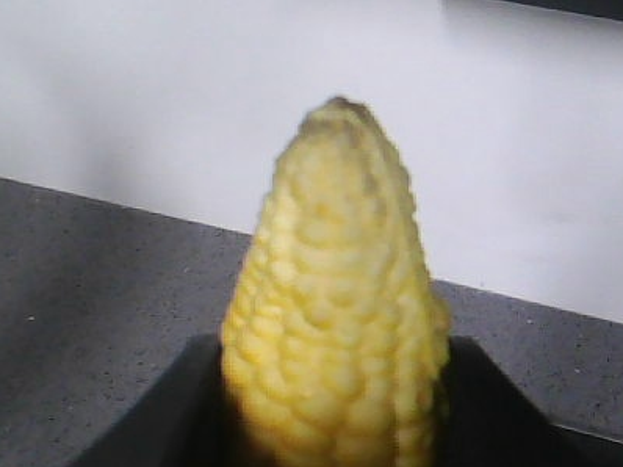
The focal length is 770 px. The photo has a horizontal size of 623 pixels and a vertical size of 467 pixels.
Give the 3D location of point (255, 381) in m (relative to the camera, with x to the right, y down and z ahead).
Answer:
(-0.007, 0.019, 0.101)

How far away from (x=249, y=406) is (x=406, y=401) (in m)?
0.020

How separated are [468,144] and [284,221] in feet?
1.485

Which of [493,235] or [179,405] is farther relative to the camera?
[493,235]

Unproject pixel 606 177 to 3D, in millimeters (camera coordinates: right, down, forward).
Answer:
(198, -38, 517)

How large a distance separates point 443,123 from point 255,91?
136 mm

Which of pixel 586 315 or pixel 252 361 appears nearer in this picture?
pixel 252 361

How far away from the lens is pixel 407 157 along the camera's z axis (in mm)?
556

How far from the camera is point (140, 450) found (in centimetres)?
8.5

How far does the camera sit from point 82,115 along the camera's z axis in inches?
24.76

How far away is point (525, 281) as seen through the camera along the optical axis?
62.1cm

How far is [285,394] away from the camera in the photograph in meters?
0.098

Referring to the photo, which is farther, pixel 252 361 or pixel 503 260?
pixel 503 260

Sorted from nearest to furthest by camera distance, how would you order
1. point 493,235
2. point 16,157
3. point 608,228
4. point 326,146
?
point 326,146 < point 608,228 < point 493,235 < point 16,157

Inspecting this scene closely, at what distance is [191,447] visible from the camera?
0.299 ft

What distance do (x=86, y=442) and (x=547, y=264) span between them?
1.193 ft

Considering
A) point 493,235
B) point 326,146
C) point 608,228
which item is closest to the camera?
point 326,146

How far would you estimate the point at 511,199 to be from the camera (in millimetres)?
558

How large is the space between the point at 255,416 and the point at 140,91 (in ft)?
1.705

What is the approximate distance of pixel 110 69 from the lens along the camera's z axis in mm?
580

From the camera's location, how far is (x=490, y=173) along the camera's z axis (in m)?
0.544

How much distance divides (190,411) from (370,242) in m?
0.029

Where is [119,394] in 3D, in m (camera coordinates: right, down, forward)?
(-0.142, 0.118, 0.585)
